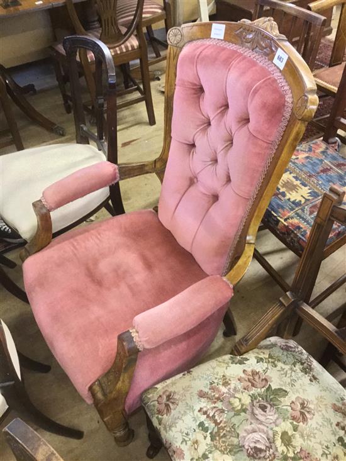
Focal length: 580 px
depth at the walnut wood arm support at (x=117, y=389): 1.4m
